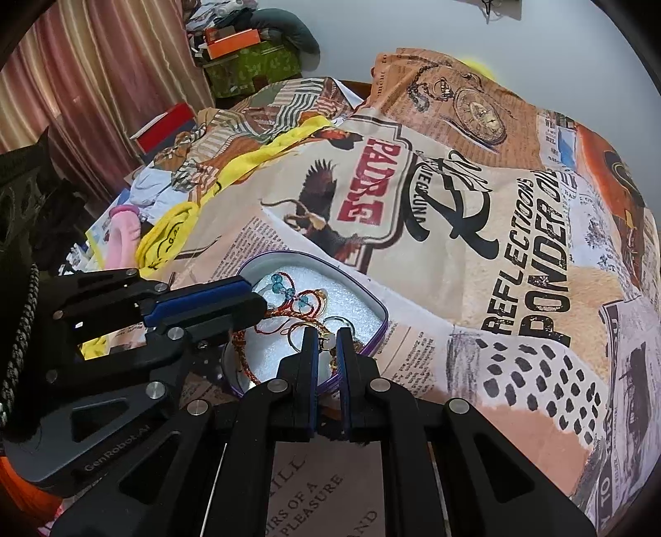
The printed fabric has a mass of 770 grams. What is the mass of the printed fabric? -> The mass of the printed fabric is 770 grams.
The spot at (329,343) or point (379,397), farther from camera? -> spot at (329,343)
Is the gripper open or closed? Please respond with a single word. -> Closed
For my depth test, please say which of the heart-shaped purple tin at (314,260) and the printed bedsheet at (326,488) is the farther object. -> heart-shaped purple tin
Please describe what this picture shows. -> A black gripper is positioned over a container holding assorted jewellery, which rests on a fabric printed with text and pictures, with a striped curtain and various piled items in the background.
